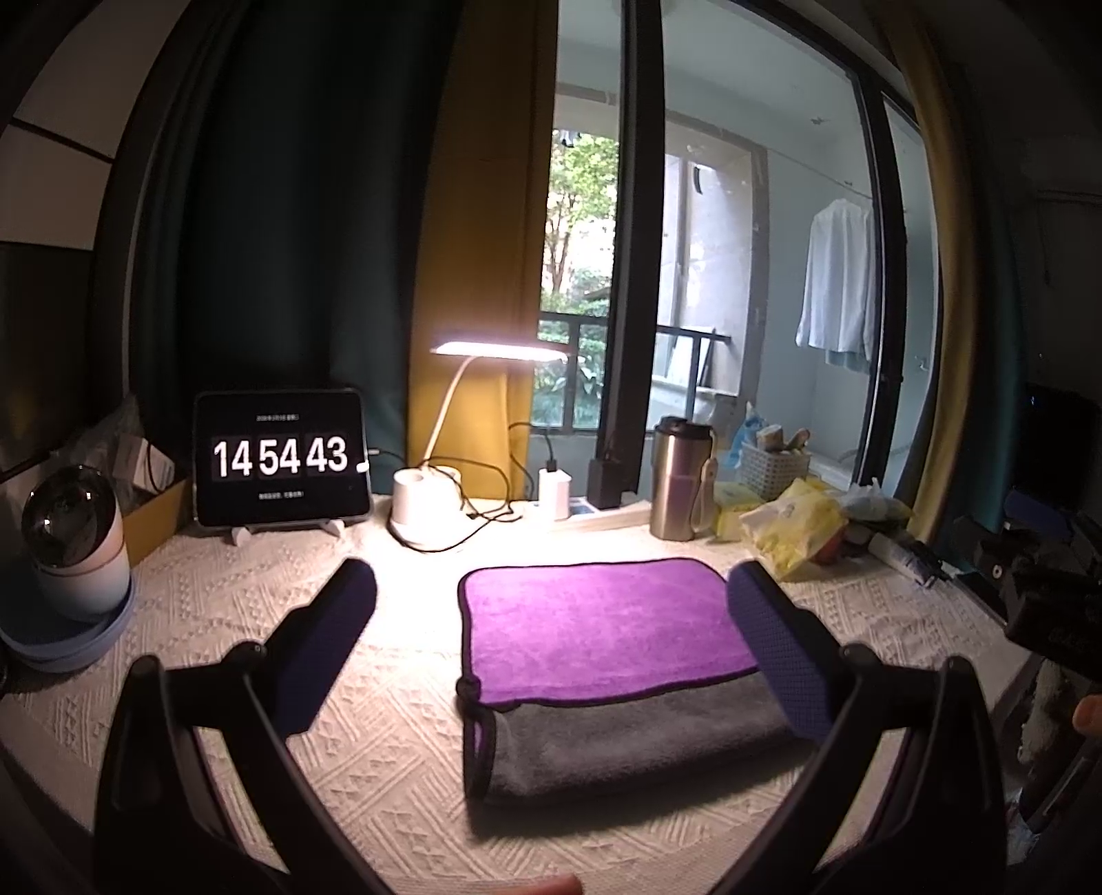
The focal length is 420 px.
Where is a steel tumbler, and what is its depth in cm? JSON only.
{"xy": [679, 479], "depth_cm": 54.2}
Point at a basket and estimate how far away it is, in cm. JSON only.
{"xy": [775, 469], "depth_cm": 60.4}
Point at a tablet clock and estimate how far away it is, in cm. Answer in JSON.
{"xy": [279, 458], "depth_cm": 47.3}
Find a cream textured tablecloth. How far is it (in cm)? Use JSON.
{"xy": [400, 744], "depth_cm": 21.8}
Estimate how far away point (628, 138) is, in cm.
64.5
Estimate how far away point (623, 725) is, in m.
0.245
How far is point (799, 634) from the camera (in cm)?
7.5
